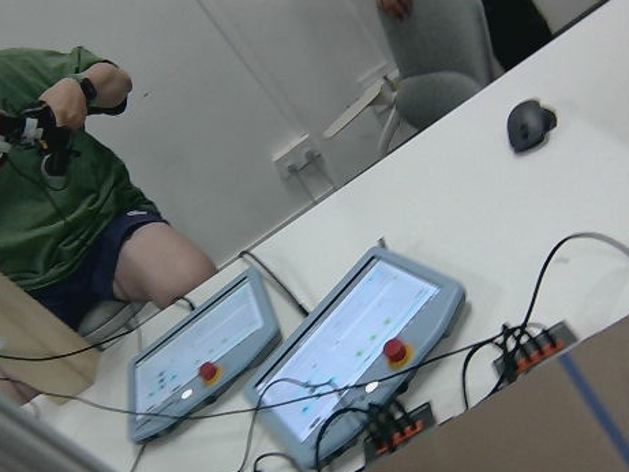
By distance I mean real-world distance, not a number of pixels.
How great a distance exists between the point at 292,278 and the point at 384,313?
282 mm

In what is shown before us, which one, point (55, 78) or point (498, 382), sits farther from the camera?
point (55, 78)

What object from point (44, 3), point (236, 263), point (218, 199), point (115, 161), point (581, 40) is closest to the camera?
point (581, 40)

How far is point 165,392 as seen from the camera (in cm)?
102.8

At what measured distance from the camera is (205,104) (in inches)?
91.73

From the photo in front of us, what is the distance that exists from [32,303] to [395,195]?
730 mm

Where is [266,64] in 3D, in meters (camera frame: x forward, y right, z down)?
(2.305, -0.171, -0.617)

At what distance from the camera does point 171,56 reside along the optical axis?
2.223 metres

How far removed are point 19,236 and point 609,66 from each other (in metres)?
1.270

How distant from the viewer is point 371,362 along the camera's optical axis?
79.7 centimetres

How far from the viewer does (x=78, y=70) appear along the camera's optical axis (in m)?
1.456

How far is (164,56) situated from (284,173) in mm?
617

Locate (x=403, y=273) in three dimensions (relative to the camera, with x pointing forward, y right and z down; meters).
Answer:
(0.882, 0.125, 0.053)

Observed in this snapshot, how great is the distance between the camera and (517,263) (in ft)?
2.661

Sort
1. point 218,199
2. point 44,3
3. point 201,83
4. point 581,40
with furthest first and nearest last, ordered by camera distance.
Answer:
point 218,199 > point 201,83 > point 44,3 > point 581,40

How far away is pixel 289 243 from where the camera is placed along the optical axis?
1.187m

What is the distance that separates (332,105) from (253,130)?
316 millimetres

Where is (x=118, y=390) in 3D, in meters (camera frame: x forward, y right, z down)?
(1.183, -0.368, 0.290)

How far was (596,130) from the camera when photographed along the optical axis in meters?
0.899

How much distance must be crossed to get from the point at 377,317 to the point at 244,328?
268 mm

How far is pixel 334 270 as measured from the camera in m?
1.041

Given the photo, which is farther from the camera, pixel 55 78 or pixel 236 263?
pixel 55 78

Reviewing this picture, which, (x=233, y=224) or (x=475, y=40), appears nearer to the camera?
(x=475, y=40)
